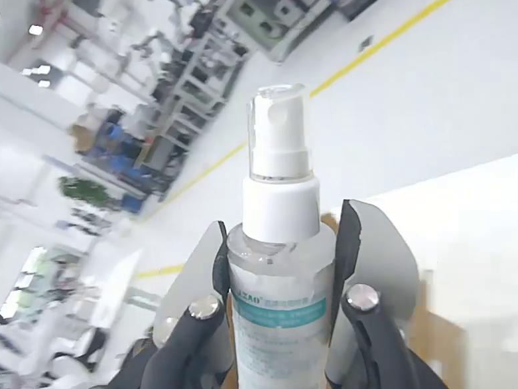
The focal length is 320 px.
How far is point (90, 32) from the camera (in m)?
5.655
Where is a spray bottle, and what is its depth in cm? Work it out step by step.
Position in the image: (280, 252)
Opposite edges: (229, 263), (333, 263)
Size in the image = 333 - 229 = 104 px
True size: about 3.5 cm
Distance = focal length * true size / size in the image = 320 * 3.5 / 104 = 10.8 cm
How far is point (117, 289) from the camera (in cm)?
242.5
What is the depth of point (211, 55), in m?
4.922
